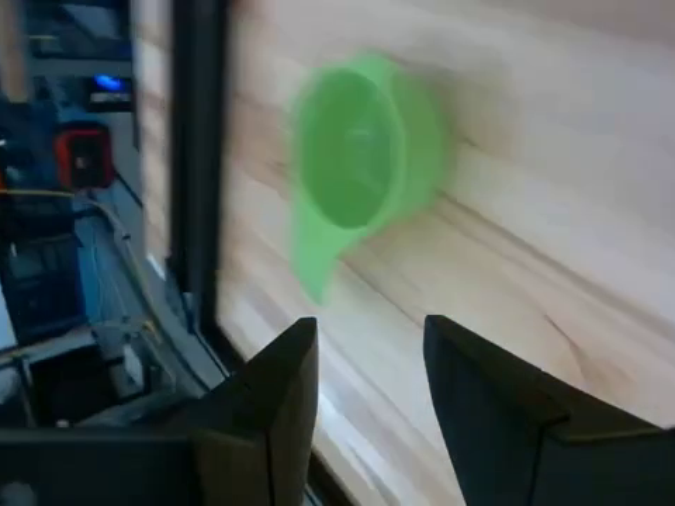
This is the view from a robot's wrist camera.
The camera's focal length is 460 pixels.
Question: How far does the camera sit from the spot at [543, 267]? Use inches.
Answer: Approximately 7.1 inches.

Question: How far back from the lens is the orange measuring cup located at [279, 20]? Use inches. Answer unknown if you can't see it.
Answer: unknown

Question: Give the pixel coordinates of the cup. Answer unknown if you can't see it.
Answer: [363, 141]

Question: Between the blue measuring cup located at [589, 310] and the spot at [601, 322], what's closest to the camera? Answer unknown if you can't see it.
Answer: unknown

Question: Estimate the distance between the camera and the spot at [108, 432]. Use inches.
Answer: It's roughly 1.4 inches from the lens.

